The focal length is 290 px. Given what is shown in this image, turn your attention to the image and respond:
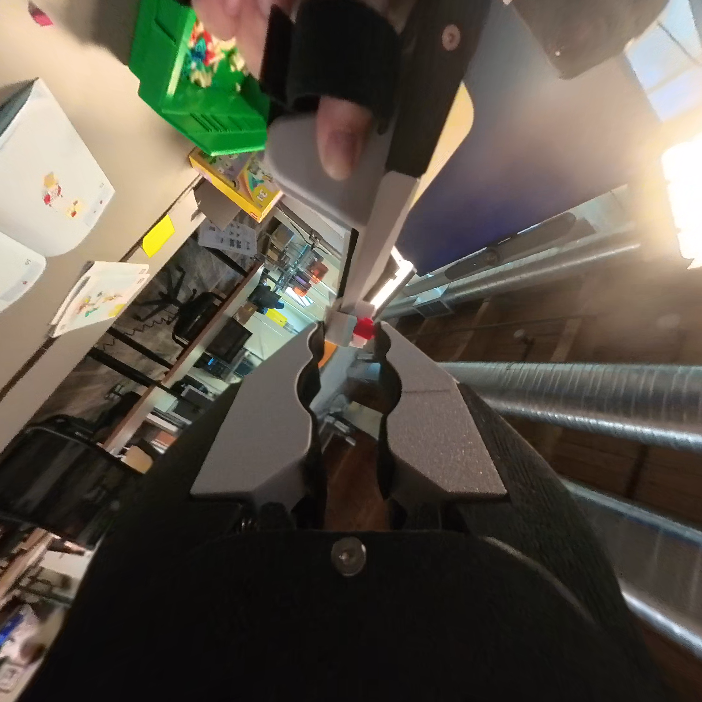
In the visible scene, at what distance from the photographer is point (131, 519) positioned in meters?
0.059

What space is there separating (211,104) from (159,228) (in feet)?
0.888

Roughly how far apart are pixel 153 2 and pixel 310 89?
1.084 ft

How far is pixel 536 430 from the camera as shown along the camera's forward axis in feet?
8.353

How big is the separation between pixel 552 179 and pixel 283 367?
188.3 centimetres

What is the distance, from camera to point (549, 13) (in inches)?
5.06

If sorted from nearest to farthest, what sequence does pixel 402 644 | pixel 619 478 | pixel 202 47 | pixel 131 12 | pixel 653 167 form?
pixel 402 644 → pixel 131 12 → pixel 202 47 → pixel 653 167 → pixel 619 478

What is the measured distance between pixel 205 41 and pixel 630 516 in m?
2.138

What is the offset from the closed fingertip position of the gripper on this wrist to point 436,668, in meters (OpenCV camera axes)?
(0.012, 0.055, -0.114)

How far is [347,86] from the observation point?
9.2 cm

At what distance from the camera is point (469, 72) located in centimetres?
125.5

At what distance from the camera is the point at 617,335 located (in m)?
2.409

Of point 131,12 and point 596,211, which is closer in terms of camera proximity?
point 131,12

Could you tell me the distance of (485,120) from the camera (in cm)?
137.4

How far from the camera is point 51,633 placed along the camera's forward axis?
4.153m

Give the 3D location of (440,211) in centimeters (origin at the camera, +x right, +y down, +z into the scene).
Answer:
(59.2, -91.7, 194.1)

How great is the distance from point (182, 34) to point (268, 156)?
294mm

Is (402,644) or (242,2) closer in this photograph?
(402,644)

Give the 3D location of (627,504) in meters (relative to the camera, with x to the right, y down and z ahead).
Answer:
(1.336, 0.742, 1.421)

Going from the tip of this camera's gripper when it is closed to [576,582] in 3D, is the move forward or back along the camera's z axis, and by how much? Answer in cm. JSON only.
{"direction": "back", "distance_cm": 10.3}

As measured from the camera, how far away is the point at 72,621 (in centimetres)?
4.6

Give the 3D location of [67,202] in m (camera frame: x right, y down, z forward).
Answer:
(-0.319, -0.168, 0.332)

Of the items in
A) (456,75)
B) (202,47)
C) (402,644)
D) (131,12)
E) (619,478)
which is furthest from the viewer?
(619,478)

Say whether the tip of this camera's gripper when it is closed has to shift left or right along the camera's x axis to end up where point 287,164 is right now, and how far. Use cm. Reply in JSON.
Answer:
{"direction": "left", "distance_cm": 2.4}

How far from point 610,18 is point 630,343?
9.893ft

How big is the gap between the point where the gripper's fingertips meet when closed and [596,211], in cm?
317.5

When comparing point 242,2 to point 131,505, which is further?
point 242,2
